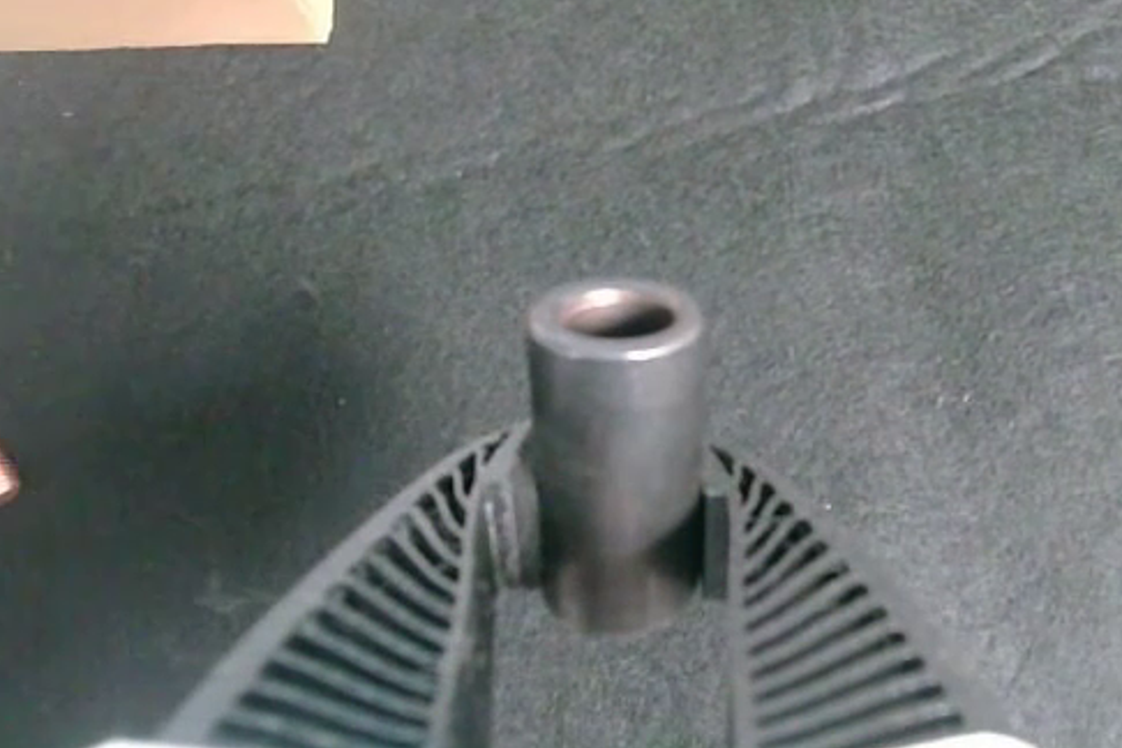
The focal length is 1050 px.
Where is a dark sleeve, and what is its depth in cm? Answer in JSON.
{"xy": [617, 414], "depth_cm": 11.3}
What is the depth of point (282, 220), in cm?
26.2
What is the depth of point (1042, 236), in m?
0.252
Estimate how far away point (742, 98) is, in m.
0.265
